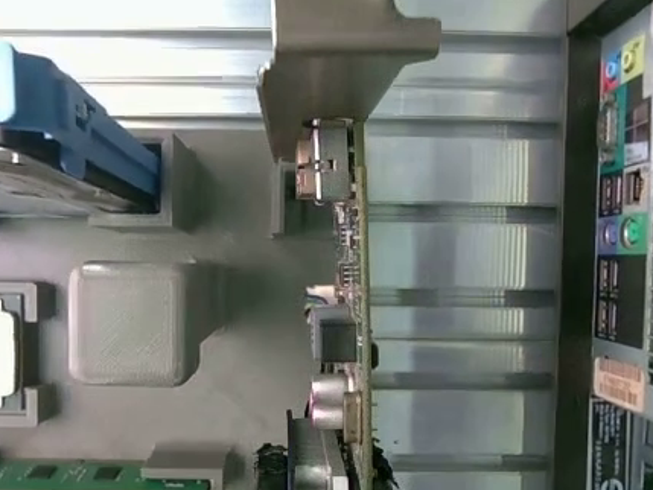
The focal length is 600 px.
Operator: What's the distance from my viewpoint to the point at [556, 181] in cm? Spell it out.
Robot: twenty-nine centimetres
Operator: What's the distance from my viewpoint to the point at [121, 344] in cm? Spell it out.
Robot: thirteen centimetres
Operator: What's the distance from my viewpoint to the point at [221, 437] in cm? Spell it out.
Robot: twenty-seven centimetres
Operator: What's the distance from my viewpoint to the point at [90, 306] in cm? Spell it out.
Robot: thirteen centimetres
Operator: What's the distance from my viewpoint to the point at [570, 154] in cm? Spell it out.
Robot: twenty-seven centimetres
Operator: What's the distance from my viewpoint to the point at [55, 78] in cm? Spell it out.
Robot: thirteen centimetres
Operator: Along the viewing direction, how far away is the point at [114, 175] in cm? Spell it out.
Robot: nineteen centimetres
